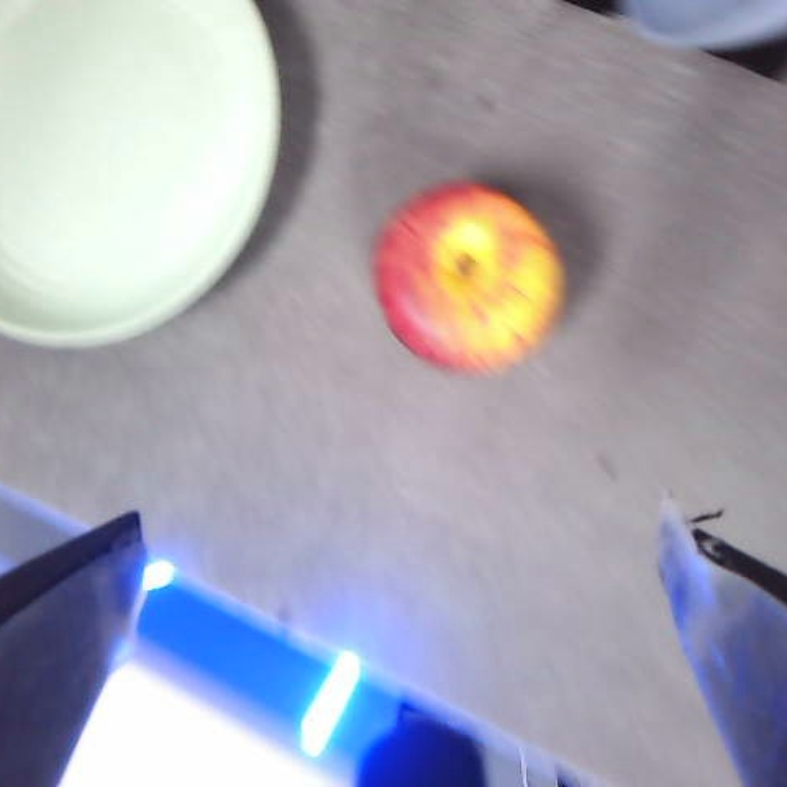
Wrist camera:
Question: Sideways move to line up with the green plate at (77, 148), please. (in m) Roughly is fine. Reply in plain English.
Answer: Measured sideways from the fingers, the position of the green plate at (77, 148) is 0.16 m to the left.

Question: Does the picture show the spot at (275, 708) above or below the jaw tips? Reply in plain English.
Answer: In the picture, the spot at (275, 708) is below the jaw tips.

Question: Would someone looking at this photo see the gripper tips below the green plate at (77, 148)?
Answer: Yes.

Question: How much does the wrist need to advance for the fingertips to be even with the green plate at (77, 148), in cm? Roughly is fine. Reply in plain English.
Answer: To be level with the green plate at (77, 148), the gripper must still advance 26 cm.

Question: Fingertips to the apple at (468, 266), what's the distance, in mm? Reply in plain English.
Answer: From the end effector fingertips to the apple at (468, 266) it is 154 mm.

